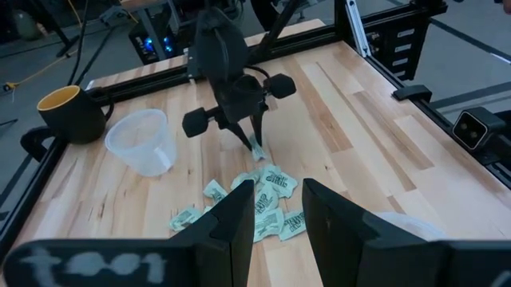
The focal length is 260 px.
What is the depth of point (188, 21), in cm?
32.5
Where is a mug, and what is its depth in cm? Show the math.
Position in the image: (75, 119)
Endpoints: (62, 138), (82, 90)
Size in the image = √((82 − 62)² + (138 − 90)²) = 52 px
True size ≈ 11.1 cm
Distance from the camera = focal length × true size / size in the image = 260 × 11.1 / 52 = 55.5 cm
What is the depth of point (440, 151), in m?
0.385
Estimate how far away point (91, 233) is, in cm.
40.2
